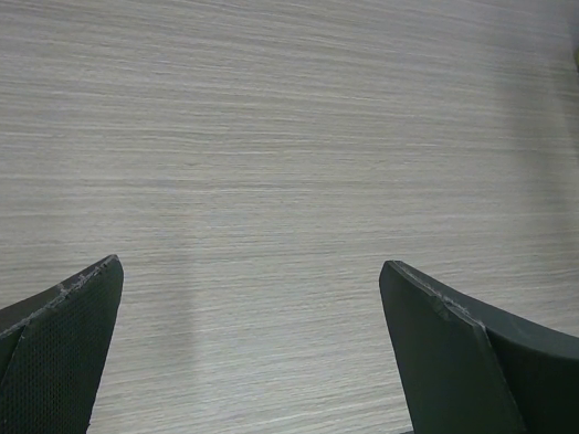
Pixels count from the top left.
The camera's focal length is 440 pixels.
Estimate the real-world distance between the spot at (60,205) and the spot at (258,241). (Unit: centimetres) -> 16.3cm.
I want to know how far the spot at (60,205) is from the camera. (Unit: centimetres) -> 32.5cm.
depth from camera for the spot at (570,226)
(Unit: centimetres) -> 54.3cm.
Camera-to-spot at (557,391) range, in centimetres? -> 6.6cm.
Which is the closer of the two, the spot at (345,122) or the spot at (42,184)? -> The spot at (42,184).
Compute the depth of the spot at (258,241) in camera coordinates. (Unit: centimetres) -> 38.1cm.
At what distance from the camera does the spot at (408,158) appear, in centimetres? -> 47.3cm.
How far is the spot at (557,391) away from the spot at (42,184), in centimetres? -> 35.1cm.
